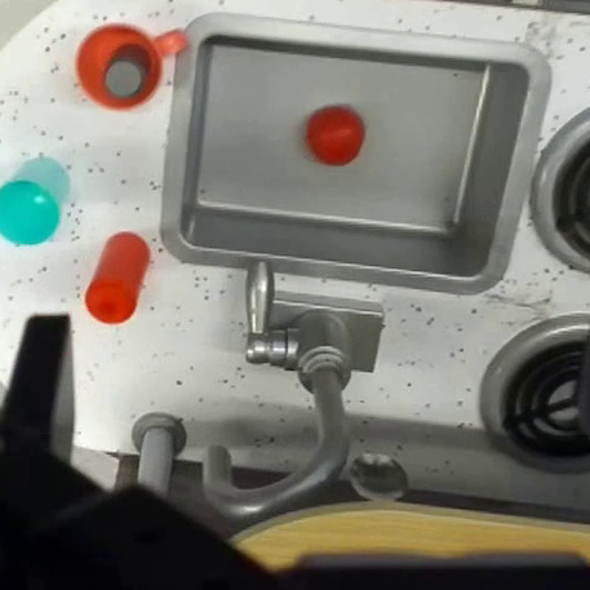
Operator: Test: the orange mug width greater than 10 centimeters? Yes or no?
Robot: no
Operator: Let me know the depth of the orange mug. (in cm) Number only.
Robot: 60.6
Operator: I'd like the distance from the camera to the red ball. (in cm) Number only.
Robot: 70.8
